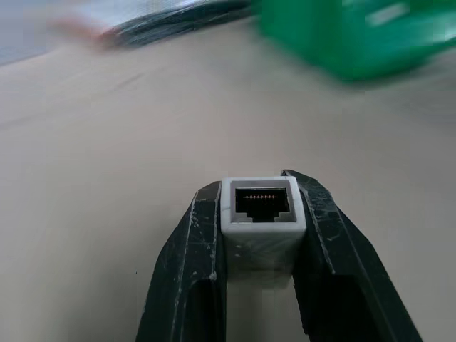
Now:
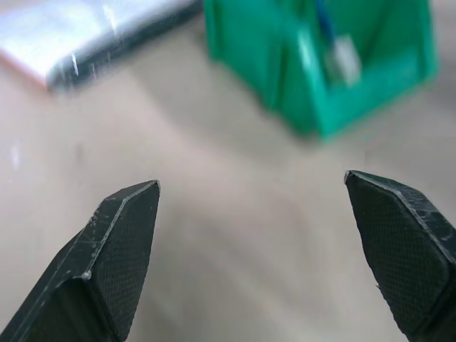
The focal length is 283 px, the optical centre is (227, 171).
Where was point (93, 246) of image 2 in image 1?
on the gripper
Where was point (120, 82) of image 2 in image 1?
[144, 54]
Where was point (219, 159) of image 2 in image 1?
[228, 103]
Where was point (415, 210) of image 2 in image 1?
on the gripper
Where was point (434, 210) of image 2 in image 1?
on the gripper
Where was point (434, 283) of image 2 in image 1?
on the gripper
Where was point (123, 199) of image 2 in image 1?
on the gripper
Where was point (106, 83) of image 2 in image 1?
[131, 54]
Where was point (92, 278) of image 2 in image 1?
on the gripper
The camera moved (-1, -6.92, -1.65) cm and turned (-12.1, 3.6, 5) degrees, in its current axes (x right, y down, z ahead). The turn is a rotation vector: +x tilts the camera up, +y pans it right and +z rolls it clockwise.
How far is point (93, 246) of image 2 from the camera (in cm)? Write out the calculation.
Same point in image 1: it moves with the camera, so can't triangulate
Estimated depth ~ 6.2 cm
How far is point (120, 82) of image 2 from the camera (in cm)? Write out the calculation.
Same point in image 1: (144, 54)
Lens distortion: small
Corrected for the turn = (144, 54) rotated by (12.1, -3.6, -5) degrees = (99, -18)
Disparity in y = -18 - 82 = -100 px
Pixels from centre = -18 - 171 = -189 px
Depth = (focal length * move down - pixels from centre * move ahead) / disparity = (283 * (-6.92) - (-189) * (-1.65)) / (-100) = (-1958.36 - 311.85) / (-100) = -2270.21 / (-100) = 22.7 cm
